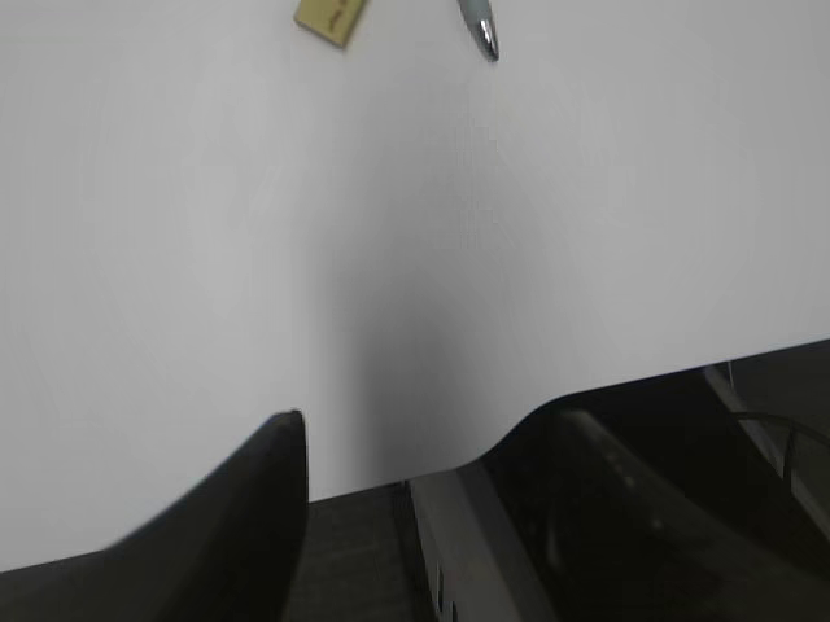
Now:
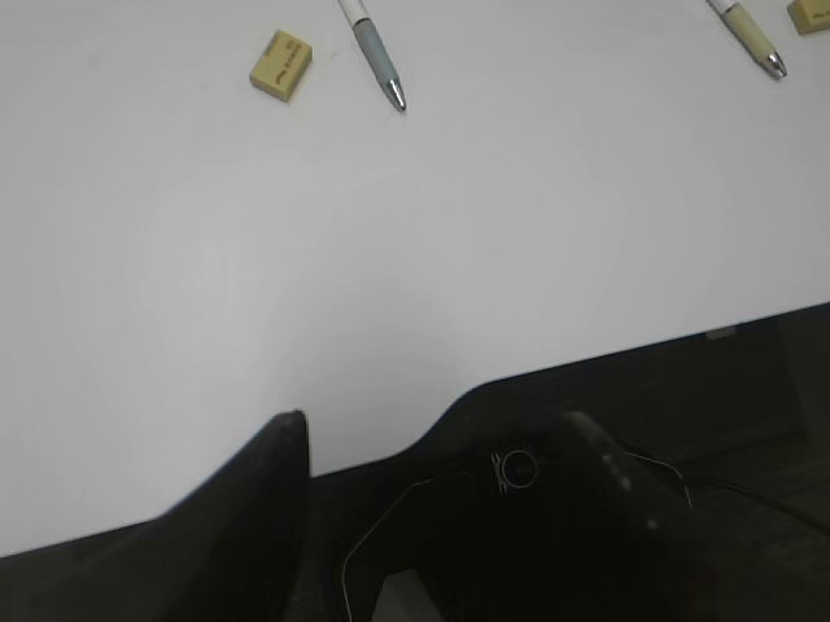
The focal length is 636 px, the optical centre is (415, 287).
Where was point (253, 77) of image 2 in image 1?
[298, 20]
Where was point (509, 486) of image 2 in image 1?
hidden
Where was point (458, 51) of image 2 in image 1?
out of view
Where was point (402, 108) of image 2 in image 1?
[494, 57]
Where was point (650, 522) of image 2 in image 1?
on the gripper
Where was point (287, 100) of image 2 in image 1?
[341, 46]
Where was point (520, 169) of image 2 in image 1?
[637, 140]
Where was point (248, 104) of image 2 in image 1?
[293, 54]
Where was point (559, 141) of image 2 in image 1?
[694, 100]
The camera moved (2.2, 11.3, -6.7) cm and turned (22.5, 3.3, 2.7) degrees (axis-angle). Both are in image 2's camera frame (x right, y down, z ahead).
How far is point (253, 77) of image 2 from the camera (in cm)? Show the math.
Same point in image 1: (298, 20)
Lens distortion: small
Corrected for the turn = (298, 20) rotated by (-22.5, -3.3, -2.7) degrees = (264, 289)
Shift in y = 289 - 77 = 212 px
Pixels from centre = 289 - 287 = 2 px
Depth = (focal length · move down - pixels from centre · move ahead) / shift = (636 · 11.3 - 2 · (-6.7)) / 212 = (7186.8 - (-13.4)) / 212 = 7200.2 / 212 = 34.0 cm
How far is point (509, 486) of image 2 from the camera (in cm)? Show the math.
Same point in image 1: hidden, so can't triangulate
Depth ≈ 91.5 cm
